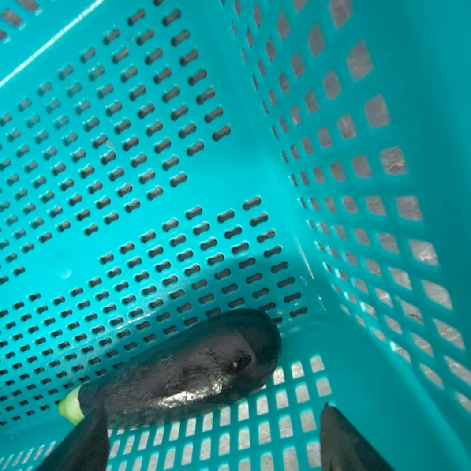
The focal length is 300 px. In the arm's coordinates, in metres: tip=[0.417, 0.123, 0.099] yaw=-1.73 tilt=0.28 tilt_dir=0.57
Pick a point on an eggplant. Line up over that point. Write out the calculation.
Eggplant: pixel (215, 362)
Going straight down, the gripper lands at: (230, 335)
Gap right in the picture ≈ -0.006 m
Gap up in the picture ≈ -0.010 m
Picture right, in the arm's axes = (cos(yaw), sin(yaw)) = (cos(-1.73), sin(-1.73)) = (-0.159, -0.987)
Picture up, in the arm's axes = (-sin(yaw), cos(yaw)) = (0.987, -0.159)
Move = gap right · picture right + gap up · picture up = -0.006 · (-0.159, -0.987) + (-0.010) · (0.987, -0.159) = (-0.009, 0.008) m
Goal = tip + move = (0.417, 0.123) + (-0.009, 0.008) = (0.408, 0.131) m
Length of the move = √((-0.009)² + 0.008²) = 0.012 m
Lined up already (within 0.02 m)? 0.012 < 0.02, so yes
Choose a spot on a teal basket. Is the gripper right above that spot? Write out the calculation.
Teal basket: pixel (65, 177)
Going straight down, the gripper lands at: (230, 335)
Gap right in the picture ≈ -0.099 m
Gap up in the picture ≈ 0.070 m
Picture right, in the arm's axes = (cos(yaw), sin(yaw)) = (cos(-1.73), sin(-1.73)) = (-0.159, -0.987)
Picture up, in the arm's axes = (-sin(yaw), cos(yaw)) = (0.987, -0.159)
Move = gap right · picture right + gap up · picture up = -0.099 · (-0.159, -0.987) + 0.070 · (0.987, -0.159) = (0.085, 0.087) m
Goal = tip + move = (0.417, 0.123) + (0.085, 0.087) = (0.502, 0.210) m
Length of the move = √(0.085² + 0.087²) = 0.122 m
Lined up (within 0.02 m)? 0.122 ≥ 0.02, so no
